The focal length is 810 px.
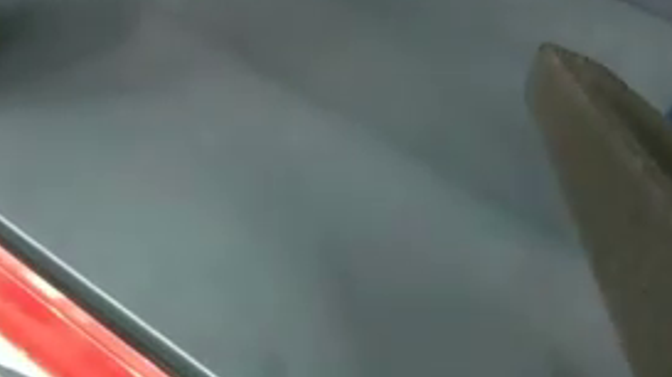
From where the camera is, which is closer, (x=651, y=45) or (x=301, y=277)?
(x=301, y=277)

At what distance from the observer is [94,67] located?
360mm

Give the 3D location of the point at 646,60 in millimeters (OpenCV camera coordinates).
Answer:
(140, -61, 413)

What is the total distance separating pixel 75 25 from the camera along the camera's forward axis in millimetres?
372

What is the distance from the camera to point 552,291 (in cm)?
34.0

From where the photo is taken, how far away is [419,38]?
401 millimetres

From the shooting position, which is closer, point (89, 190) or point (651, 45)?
point (89, 190)

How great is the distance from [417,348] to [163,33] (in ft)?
0.59

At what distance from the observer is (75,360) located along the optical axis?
31.2cm

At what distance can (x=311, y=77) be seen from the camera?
37.7cm

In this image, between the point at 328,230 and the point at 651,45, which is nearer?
the point at 328,230

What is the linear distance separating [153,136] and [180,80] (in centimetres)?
3.4

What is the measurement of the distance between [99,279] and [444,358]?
13.0 cm

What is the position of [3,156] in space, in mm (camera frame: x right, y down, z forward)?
(-141, -12, 327)

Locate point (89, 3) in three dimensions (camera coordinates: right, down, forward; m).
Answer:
(-0.121, -0.091, 0.382)

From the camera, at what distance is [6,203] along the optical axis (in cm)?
31.6

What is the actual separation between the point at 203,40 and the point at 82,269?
130 millimetres

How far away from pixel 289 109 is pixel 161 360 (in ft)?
0.41

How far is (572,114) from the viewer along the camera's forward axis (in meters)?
0.12

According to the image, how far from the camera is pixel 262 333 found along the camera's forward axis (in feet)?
1.01
